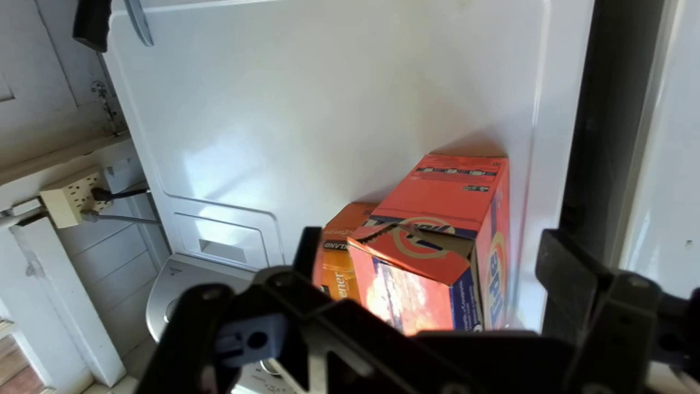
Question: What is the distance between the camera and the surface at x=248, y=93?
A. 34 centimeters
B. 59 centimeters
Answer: B

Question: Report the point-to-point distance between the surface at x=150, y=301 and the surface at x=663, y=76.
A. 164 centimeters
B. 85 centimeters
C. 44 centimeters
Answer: B

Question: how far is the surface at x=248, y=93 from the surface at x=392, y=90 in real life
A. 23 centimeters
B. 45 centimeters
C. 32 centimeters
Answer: A

